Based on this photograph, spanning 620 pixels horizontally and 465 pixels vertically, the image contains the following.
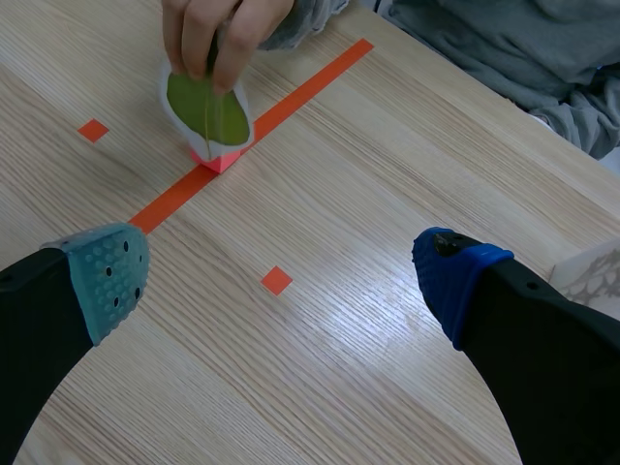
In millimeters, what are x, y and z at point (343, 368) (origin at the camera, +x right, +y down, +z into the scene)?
(22, 108, 297)

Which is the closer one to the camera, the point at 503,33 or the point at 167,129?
the point at 167,129

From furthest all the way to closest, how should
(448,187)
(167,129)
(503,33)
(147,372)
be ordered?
(503,33)
(448,187)
(167,129)
(147,372)

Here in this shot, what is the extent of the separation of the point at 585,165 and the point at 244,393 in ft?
1.58

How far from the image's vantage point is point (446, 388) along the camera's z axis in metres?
0.31

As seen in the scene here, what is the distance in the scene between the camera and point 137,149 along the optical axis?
34.3cm

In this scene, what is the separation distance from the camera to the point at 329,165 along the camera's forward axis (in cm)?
38.4

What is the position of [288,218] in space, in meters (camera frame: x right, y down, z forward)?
(-0.025, -0.011, 0.346)

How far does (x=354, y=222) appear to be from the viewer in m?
0.36

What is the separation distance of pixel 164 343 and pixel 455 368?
235 millimetres

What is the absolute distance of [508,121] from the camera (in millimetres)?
477

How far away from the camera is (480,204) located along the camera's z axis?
1.327ft

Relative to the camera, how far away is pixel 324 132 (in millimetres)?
402

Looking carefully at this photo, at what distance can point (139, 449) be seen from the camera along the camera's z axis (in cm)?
24.4

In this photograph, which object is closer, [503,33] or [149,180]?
[149,180]

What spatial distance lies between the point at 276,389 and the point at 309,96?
30.3 centimetres

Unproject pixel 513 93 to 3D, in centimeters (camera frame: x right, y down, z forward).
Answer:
(33.7, -23.3, 63.6)

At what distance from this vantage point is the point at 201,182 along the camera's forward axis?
0.34 m

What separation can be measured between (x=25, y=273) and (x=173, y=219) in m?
0.25

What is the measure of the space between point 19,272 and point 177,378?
0.21 metres

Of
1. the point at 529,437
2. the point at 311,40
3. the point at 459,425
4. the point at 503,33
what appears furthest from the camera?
the point at 503,33

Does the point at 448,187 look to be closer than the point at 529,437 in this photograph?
No

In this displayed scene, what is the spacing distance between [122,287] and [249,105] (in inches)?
12.77
